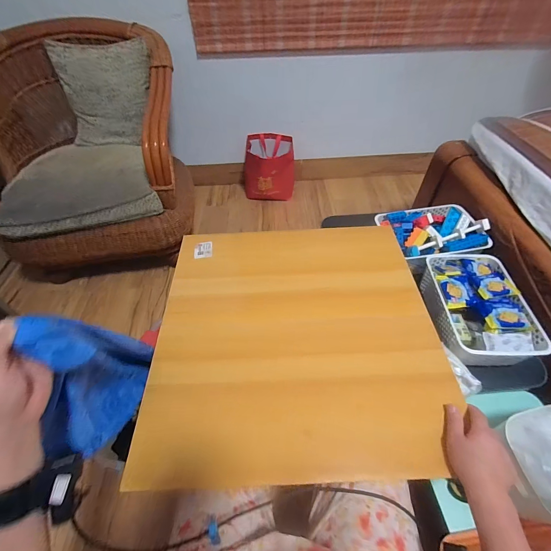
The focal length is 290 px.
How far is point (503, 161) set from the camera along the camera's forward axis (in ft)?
3.02

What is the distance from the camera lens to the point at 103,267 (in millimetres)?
1319

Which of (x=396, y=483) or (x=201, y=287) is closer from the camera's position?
(x=396, y=483)

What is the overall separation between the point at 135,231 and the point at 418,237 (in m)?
1.05

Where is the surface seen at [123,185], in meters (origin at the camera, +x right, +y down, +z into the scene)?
(-0.631, -0.376, 1.190)

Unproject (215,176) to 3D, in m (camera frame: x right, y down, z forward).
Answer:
(-0.391, -0.646, 1.869)

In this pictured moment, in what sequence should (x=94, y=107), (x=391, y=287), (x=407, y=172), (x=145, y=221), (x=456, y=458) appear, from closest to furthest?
(x=456, y=458)
(x=391, y=287)
(x=145, y=221)
(x=94, y=107)
(x=407, y=172)

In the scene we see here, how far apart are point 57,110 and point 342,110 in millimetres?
1674

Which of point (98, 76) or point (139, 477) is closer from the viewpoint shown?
point (139, 477)

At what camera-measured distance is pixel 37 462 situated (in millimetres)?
338

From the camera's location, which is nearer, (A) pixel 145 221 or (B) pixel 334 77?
(A) pixel 145 221

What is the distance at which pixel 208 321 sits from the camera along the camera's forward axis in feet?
2.45

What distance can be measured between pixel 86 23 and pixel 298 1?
91.6 centimetres

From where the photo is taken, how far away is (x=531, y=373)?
741 millimetres

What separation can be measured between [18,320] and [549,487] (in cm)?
79.8

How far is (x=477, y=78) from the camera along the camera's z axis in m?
1.73

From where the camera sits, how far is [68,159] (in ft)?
3.69

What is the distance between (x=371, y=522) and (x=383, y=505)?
30mm

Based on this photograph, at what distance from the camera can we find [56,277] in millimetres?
1345

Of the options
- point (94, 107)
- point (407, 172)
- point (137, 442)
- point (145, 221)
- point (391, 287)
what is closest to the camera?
point (137, 442)

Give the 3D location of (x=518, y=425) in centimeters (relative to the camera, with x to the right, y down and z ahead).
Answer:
(48.9, 30.2, 57.6)

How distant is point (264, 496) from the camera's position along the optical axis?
519 millimetres

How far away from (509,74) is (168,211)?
80.80 inches
